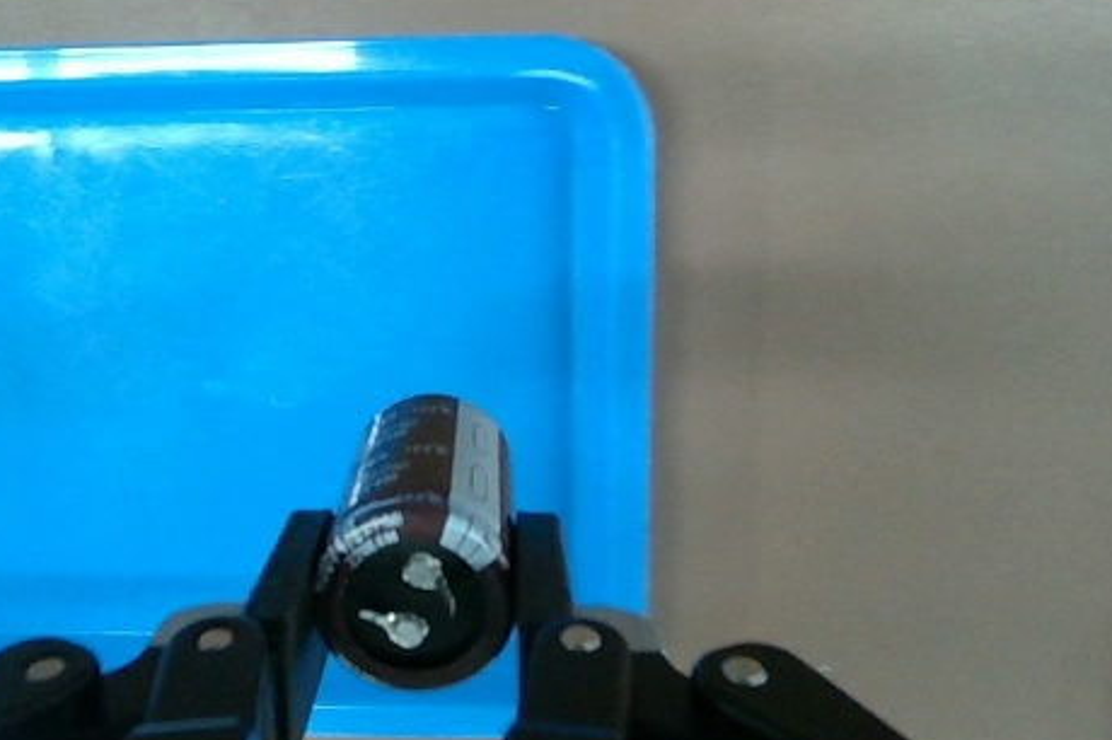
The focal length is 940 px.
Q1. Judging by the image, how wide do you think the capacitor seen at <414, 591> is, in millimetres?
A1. around 25 mm

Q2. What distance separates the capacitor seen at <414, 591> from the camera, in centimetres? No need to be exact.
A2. around 13 cm

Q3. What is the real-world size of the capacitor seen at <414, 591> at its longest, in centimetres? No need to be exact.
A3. around 5 cm

